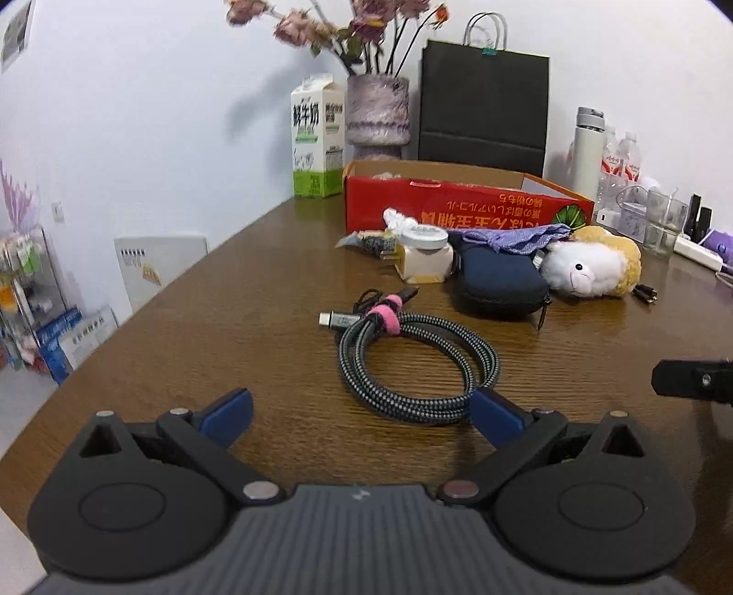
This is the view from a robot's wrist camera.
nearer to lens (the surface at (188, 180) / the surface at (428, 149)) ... The surface at (428, 149)
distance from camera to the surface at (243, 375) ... 18.6 centimetres
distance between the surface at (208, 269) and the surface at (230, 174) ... 60.1 centimetres
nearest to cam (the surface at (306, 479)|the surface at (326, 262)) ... The surface at (306, 479)
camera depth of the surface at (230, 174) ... 79.5 centimetres
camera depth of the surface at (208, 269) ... 31.6 centimetres
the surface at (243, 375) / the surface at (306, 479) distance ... 7.9 centimetres
